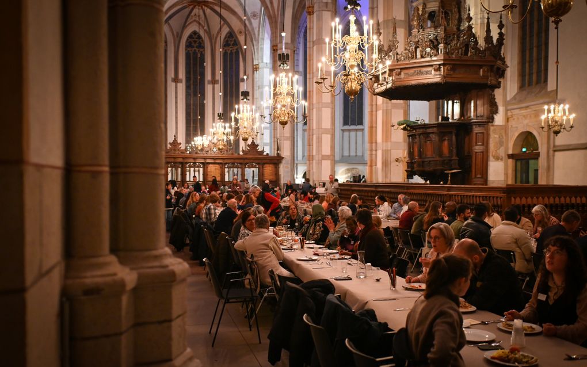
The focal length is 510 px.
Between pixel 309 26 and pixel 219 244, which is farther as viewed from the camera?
pixel 309 26

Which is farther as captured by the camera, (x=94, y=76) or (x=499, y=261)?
(x=499, y=261)

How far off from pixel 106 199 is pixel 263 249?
3663 millimetres

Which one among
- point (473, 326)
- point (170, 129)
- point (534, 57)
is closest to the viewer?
point (473, 326)

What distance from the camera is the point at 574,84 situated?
14.0 meters

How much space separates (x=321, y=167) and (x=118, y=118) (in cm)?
1789

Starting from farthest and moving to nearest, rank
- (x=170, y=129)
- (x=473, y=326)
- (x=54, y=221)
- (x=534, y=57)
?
1. (x=170, y=129)
2. (x=534, y=57)
3. (x=473, y=326)
4. (x=54, y=221)

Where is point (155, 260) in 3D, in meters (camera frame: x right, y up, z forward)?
(-0.61, -0.34, 2.24)

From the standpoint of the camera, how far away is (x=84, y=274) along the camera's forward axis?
1954 millimetres

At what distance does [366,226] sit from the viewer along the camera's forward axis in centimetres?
595

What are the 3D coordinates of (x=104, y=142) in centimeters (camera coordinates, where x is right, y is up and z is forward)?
(-76, 16, 204)

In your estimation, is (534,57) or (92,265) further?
(534,57)

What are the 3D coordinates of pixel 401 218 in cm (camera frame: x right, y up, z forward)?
(190, -62, 889)

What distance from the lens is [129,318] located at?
2129 mm

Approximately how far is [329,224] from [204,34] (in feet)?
102

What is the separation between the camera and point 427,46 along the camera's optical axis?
12.9 meters

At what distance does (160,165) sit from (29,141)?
2.70ft

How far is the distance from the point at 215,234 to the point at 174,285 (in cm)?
670

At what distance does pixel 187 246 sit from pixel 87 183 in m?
10.5

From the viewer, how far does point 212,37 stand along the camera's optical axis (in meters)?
35.8

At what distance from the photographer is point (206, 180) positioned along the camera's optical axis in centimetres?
2305

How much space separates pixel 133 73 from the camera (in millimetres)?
2197

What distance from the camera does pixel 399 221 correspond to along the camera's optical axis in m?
9.64
